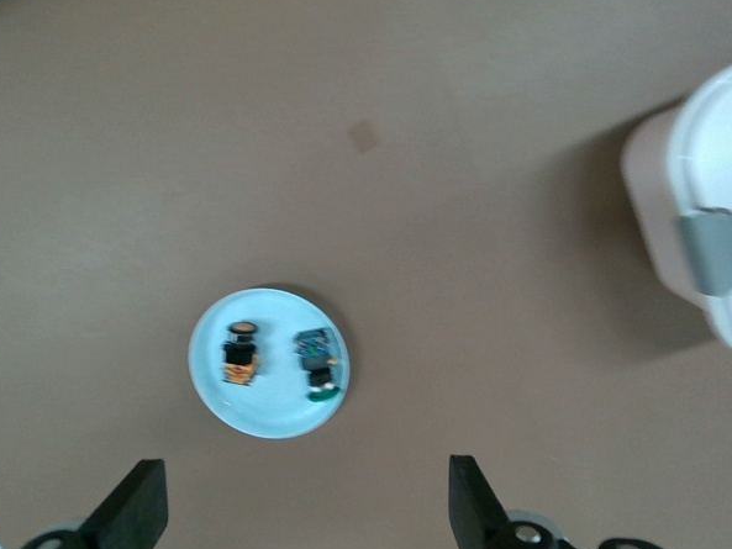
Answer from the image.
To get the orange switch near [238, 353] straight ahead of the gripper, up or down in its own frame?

Go down.

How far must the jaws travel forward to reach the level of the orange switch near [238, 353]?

Close to 37.1 centimetres.

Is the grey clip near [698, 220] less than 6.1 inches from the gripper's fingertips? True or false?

false

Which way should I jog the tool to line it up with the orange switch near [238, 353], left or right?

Going by the photo, left.

